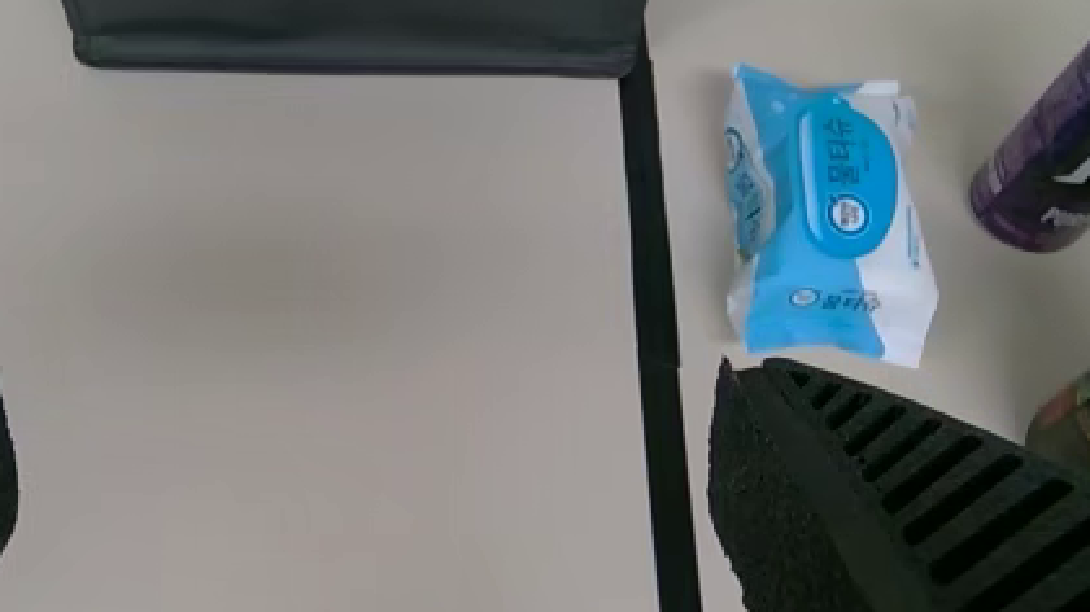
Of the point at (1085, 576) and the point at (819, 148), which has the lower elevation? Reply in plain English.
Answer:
Of the point at (1085, 576) and the point at (819, 148), the point at (819, 148) is lower.
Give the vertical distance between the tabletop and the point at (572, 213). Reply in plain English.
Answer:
Relative to the tabletop, the height of the point at (572, 213) is 0.0 cm.
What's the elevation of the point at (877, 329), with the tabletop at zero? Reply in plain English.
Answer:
Relative to the tabletop, the height of the point at (877, 329) is 2.9 cm.
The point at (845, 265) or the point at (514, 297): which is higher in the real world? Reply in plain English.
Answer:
Of the point at (845, 265) and the point at (514, 297), the point at (845, 265) is higher.
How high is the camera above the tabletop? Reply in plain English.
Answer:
The lens's height over the tabletop is 43.6 cm.
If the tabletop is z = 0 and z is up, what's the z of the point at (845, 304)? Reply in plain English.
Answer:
Measured up from the tabletop, the point at (845, 304) is at 3.8 cm.
